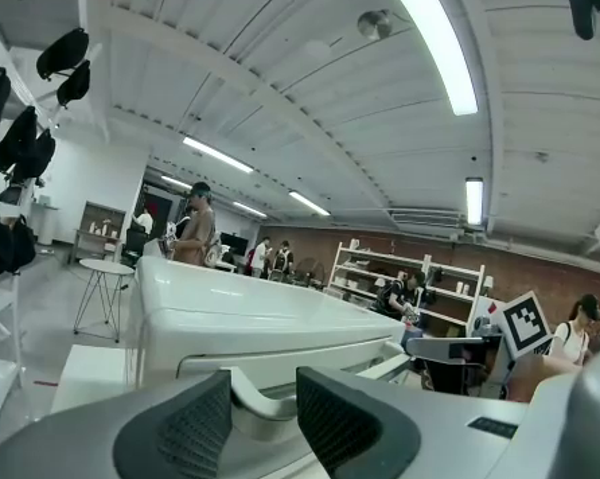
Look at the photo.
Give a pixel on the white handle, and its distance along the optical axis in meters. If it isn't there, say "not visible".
column 257, row 404, 0.09m
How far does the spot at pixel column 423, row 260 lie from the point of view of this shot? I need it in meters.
3.73m
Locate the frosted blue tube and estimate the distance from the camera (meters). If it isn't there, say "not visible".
not visible
